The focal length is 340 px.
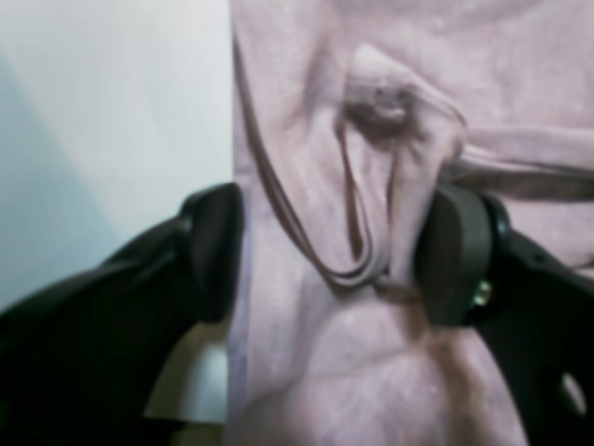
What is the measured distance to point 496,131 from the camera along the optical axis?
0.342 feet

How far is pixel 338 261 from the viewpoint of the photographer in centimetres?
10.3

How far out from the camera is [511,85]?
106 millimetres

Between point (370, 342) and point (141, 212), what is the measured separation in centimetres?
9.0

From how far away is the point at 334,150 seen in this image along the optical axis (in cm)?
10.8

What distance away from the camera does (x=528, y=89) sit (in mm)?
106

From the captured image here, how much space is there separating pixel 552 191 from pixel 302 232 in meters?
0.086

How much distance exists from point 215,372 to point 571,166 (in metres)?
0.134

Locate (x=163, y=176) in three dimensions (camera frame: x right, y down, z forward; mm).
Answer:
(-45, -16, 121)

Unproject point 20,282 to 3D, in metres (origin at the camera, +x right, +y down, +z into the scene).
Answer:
(-0.099, 0.022, 0.130)

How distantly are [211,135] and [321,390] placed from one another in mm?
89

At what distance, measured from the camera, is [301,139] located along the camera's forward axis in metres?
0.107

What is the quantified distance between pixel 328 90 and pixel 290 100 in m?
0.014

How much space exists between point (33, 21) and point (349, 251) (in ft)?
0.436

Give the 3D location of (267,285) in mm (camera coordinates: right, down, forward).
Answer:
(-9, 19, 106)

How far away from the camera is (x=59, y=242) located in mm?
128

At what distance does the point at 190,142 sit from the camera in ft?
0.390

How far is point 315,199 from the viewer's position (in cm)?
10.5
